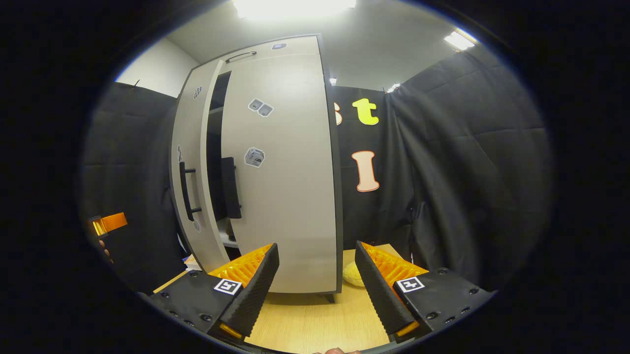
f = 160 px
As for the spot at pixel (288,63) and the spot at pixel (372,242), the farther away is the spot at pixel (372,242).
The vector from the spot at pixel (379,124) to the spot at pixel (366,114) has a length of 135 millimetres.
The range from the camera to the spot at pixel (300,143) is 320 millimetres.
